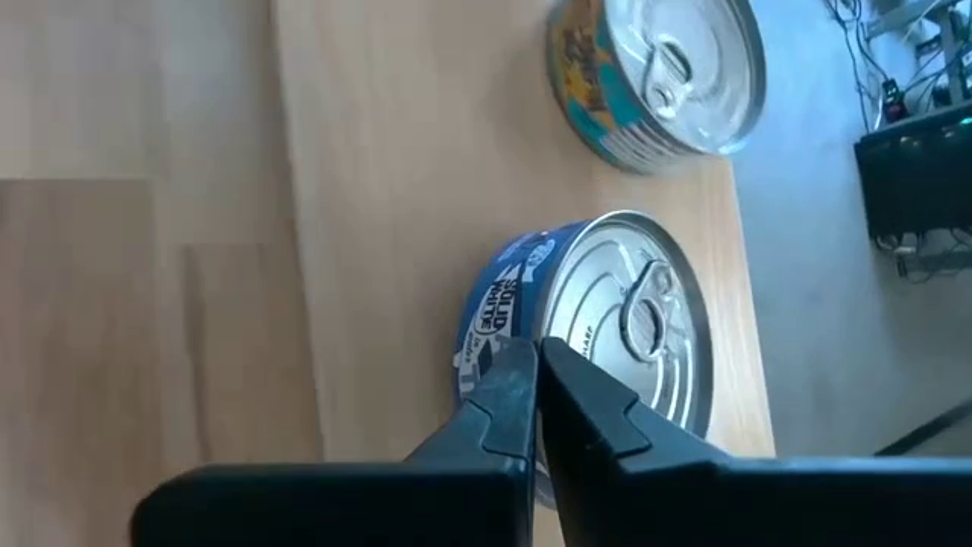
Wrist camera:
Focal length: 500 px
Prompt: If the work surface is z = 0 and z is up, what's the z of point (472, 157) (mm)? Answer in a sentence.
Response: Its height is 0 mm.

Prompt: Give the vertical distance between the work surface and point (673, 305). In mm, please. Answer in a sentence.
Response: It's 44 mm up.

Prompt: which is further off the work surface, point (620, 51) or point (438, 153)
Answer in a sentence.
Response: Point (620, 51) is higher.

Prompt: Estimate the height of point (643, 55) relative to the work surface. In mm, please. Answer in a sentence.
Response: It's 31 mm up.

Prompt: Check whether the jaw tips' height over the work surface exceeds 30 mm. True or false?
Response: True.

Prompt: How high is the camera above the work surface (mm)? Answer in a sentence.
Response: The camera is at 142 mm.

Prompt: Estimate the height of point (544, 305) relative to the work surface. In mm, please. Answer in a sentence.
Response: It's 48 mm up.

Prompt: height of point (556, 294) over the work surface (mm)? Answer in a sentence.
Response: Its height is 47 mm.

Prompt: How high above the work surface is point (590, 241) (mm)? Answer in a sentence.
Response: It's 46 mm up.

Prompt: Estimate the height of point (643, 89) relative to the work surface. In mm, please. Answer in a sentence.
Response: Its height is 32 mm.

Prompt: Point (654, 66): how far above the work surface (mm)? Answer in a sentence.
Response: It's 31 mm up.

